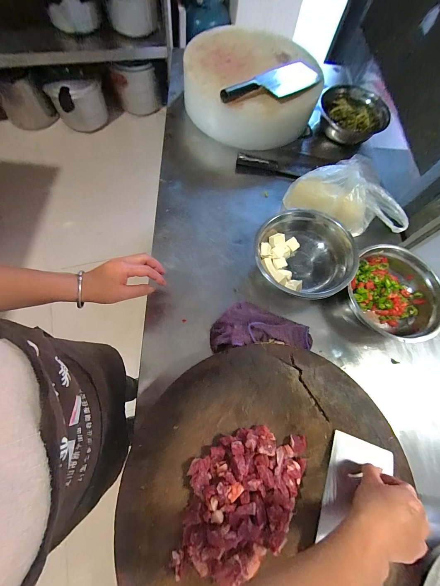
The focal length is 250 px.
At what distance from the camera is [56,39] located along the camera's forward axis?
1279 millimetres

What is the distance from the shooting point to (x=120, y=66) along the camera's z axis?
1.53 meters

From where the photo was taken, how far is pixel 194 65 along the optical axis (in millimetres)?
617

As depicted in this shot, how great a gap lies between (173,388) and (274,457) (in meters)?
0.18

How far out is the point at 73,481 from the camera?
1.065 ft

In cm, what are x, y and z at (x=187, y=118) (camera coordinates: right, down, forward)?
(-8.8, -46.8, 65.8)

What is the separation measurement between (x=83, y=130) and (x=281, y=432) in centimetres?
224.4

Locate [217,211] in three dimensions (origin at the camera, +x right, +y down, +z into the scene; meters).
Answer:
(-0.007, -0.200, 0.603)

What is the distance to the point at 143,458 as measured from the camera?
35.8 cm

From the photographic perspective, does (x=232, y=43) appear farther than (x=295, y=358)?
Yes

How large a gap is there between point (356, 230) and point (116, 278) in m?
0.50

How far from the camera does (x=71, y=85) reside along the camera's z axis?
1.48 meters

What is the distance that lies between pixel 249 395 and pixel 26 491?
0.31m

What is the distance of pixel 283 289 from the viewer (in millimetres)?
475

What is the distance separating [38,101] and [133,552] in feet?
7.67

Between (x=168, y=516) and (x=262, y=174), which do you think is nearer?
(x=168, y=516)

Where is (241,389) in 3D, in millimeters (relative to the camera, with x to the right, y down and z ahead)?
(36, 161, 409)

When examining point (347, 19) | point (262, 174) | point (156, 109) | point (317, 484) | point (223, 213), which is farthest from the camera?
point (156, 109)

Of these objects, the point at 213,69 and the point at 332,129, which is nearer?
the point at 213,69

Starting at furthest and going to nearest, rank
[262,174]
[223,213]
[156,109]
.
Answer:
[156,109]
[262,174]
[223,213]

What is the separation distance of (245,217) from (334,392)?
1.387 feet

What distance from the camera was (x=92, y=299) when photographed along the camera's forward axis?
0.38 m

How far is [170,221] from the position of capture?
570mm
